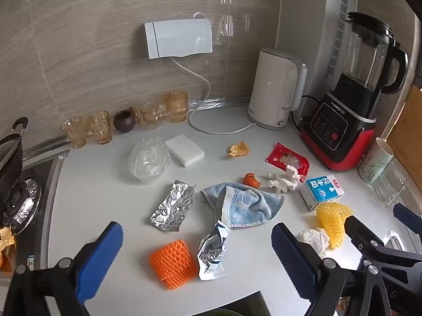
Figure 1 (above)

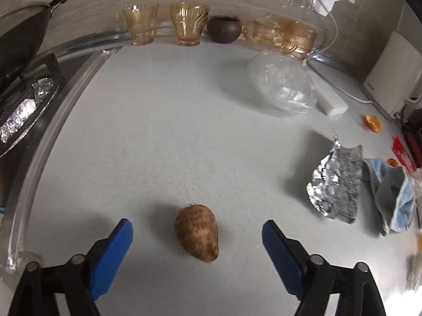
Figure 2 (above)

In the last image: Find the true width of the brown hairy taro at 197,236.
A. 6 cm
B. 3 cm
B.
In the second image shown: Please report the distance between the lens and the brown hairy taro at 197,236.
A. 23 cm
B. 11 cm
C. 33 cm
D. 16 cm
B.
